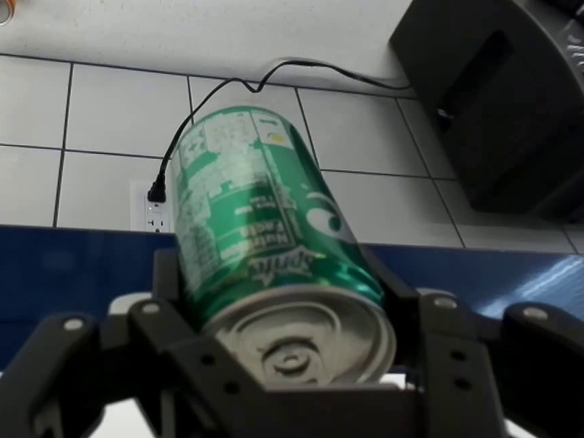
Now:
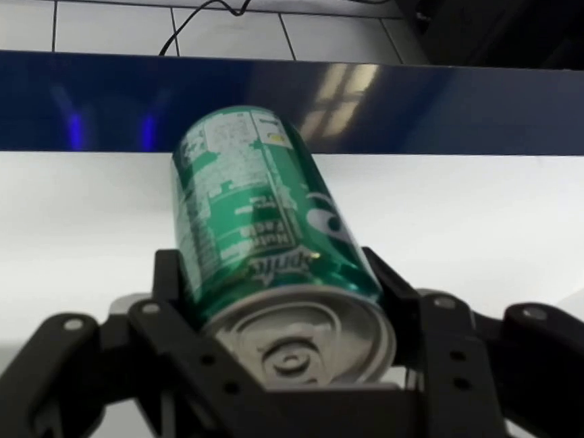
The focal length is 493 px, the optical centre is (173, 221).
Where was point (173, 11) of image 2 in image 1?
[190, 82]
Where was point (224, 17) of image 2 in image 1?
[241, 91]
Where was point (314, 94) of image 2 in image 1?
hidden
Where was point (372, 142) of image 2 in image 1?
hidden
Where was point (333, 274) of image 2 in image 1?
on the gripper
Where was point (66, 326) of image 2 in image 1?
on the gripper
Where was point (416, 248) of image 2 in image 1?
hidden
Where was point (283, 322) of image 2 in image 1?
moved
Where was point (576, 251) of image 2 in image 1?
out of view
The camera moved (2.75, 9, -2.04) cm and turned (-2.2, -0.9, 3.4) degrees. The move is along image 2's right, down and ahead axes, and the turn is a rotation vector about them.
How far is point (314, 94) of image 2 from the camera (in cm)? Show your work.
In image 1: hidden, so can't triangulate
Depth ~ 27.7 cm
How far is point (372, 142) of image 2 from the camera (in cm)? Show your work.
In image 1: hidden, so can't triangulate
Depth ~ 26.1 cm
